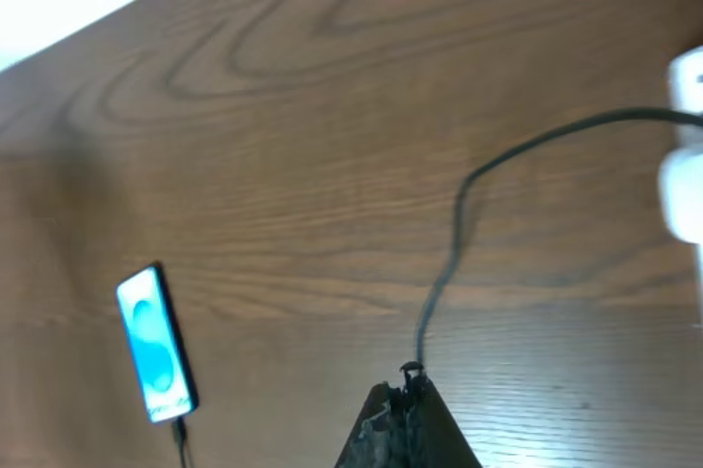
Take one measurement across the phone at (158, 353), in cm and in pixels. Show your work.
True size: about 15.6 cm
Edge pixels: (137, 273), (175, 416)
Apparent size = sqrt((175 - 137)^2 + (416 - 273)^2) = 148 px
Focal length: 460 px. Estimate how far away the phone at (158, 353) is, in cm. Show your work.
Distance = focal length * true size / apparent size = 460 * 15.6 / 148 = 48.5 cm
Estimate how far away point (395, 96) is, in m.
0.354
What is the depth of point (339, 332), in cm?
38.3
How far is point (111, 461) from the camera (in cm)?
53.3
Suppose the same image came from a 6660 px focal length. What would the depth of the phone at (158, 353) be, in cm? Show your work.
Distance = focal length * true size / apparent size = 6660 * 15.6 / 148 = 702.0 cm
